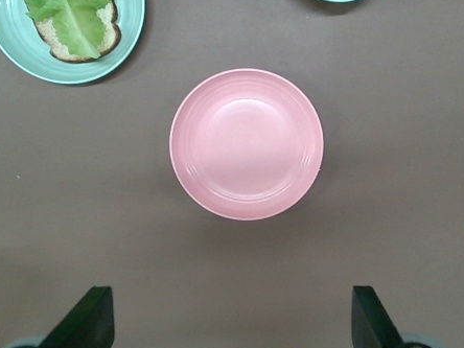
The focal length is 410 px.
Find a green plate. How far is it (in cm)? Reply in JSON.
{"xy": [13, 30], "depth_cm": 51.4}
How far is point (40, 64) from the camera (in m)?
0.521
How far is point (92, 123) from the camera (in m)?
0.542
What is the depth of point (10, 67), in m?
0.532
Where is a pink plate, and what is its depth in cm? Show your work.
Location: (246, 133)
Endpoints: (169, 144), (322, 144)
Apparent size = 322 - 169 = 153 px
Real size ~ 19.7 cm
Depth = focal length * real size / apparent size = 410 * 19.7 / 153 = 52.8 cm
